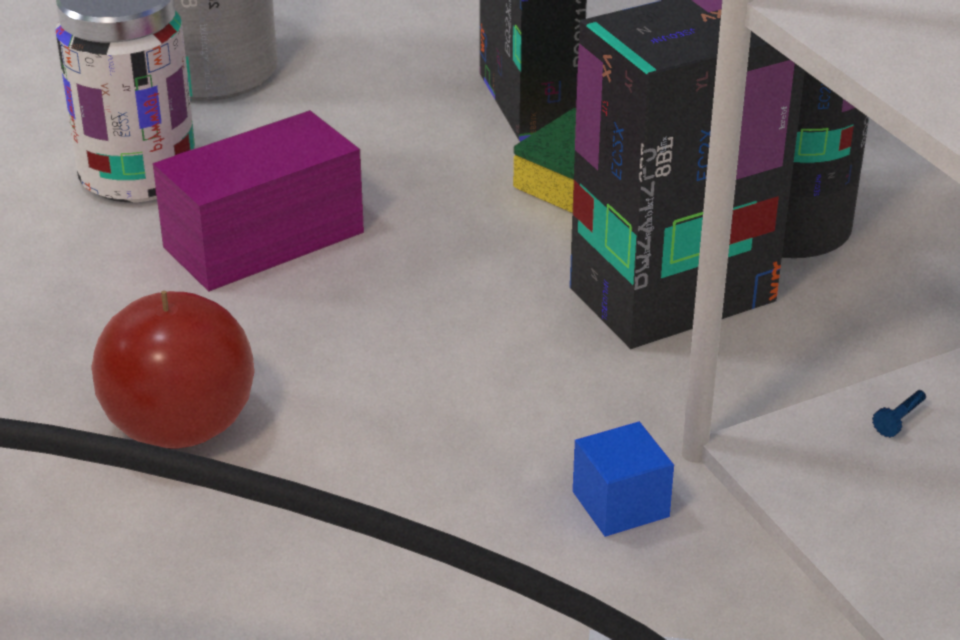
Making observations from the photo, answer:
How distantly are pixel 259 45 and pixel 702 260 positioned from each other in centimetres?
43.7

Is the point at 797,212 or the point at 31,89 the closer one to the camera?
the point at 797,212

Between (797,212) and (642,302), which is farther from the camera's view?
(797,212)

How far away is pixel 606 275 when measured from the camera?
91.9 cm

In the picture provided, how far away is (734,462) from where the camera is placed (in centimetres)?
83.3

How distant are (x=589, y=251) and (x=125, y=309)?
0.244 metres

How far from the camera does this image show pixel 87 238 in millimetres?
1002

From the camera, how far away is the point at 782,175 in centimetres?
90.3

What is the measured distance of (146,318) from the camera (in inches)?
32.43

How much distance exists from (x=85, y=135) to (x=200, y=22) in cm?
12.5

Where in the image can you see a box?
(666,164)

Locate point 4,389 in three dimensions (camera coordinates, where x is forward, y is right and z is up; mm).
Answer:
(892, -238, -35)

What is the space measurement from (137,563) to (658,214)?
11.81 inches

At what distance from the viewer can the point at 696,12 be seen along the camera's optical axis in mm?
874

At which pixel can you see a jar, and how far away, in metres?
(124, 92), 0.983 metres

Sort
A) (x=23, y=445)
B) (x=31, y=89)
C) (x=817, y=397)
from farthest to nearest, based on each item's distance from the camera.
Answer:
1. (x=31, y=89)
2. (x=817, y=397)
3. (x=23, y=445)

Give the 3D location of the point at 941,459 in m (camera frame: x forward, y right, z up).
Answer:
(0.835, 0.216, -0.065)

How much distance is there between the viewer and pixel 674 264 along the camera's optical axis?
35.44 inches

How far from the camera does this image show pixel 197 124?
110.4 centimetres
